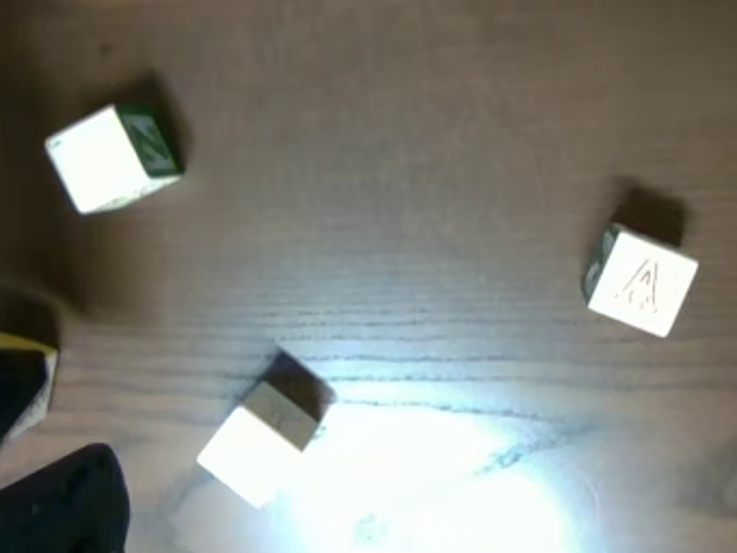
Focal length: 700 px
The spot at pixel (487, 96) is at a depth of two hundred sixty-five millimetres.
From the look of it, the spot at pixel (139, 402) is three hundred fourteen millimetres from the camera.
The spot at pixel (85, 318) appears at a camera distance of three hundred twelve millimetres.
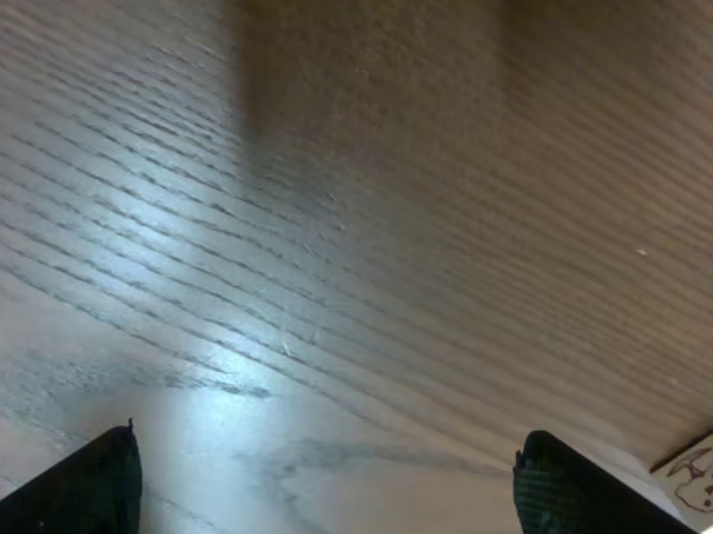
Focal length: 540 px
The spot at pixel (672, 362) is at a depth of two hundred two millimetres.
From the look of it, the spot at pixel (50, 209) is one hundred fifty-two millimetres from the camera.
The spot at pixel (288, 304) appears at a camera distance of one hundred seventy-three millimetres.
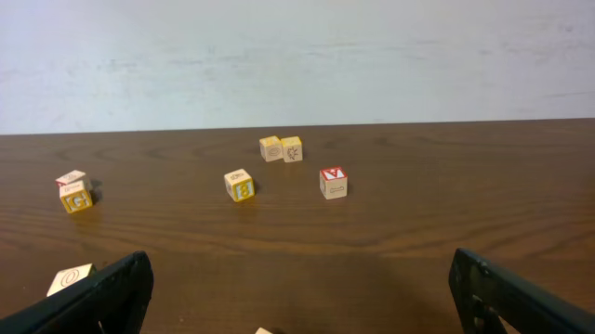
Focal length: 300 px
The spot at pixel (446, 306) is at a depth of two hundred sixty millimetres.
From the look of it, the spot at pixel (156, 231) is three hundred seventy millimetres from the camera.
The spot at pixel (30, 95) appears at a camera distance of six hundred forty-one millimetres.
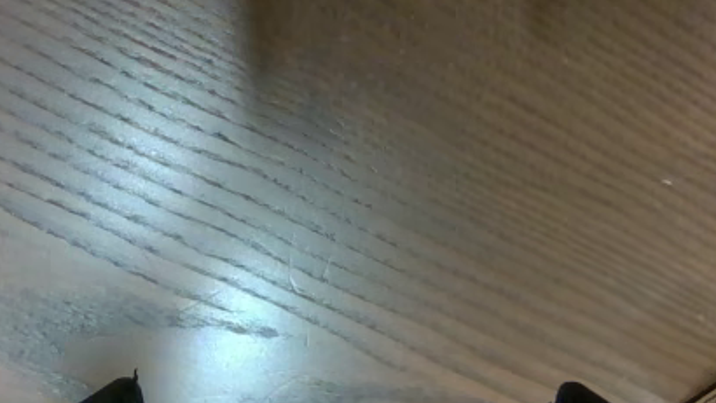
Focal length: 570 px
The spot at pixel (269, 224) is at a depth of one hundred sixty-nine millimetres.
From the look of it, the spot at pixel (323, 196) is one hundred sixty-seven millimetres from the camera.
The spot at pixel (351, 388) appears at a camera distance of one hundred ninety-eight millimetres.
